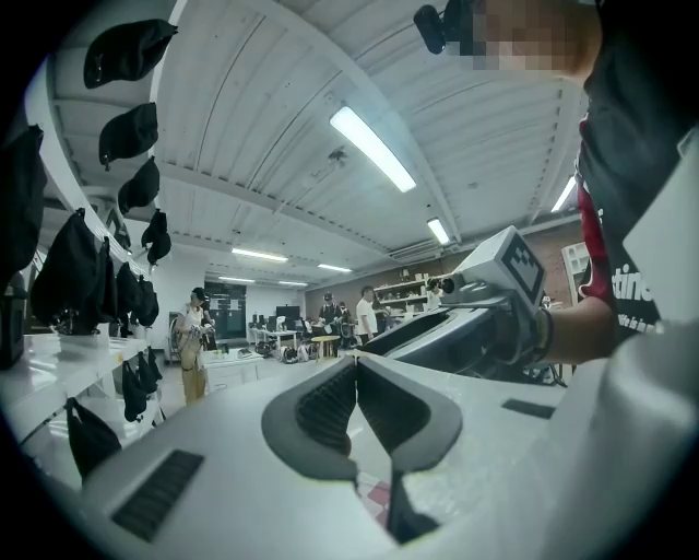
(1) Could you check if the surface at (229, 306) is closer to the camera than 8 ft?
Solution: no
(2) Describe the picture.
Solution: A fisheye view past a gripper's dark jaws shows a bright workshop with black caps hanging on the left, several people in the background, and a person close by on the right with a second device at their hand.
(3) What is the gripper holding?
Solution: The gripper doesn't appear to be holding anything.
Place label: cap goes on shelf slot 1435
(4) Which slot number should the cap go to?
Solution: Slot 1435
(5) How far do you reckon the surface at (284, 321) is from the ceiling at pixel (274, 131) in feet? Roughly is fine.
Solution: approximately 14 ft
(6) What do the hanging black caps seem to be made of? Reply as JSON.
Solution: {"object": "hanging black caps", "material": "fabric"}
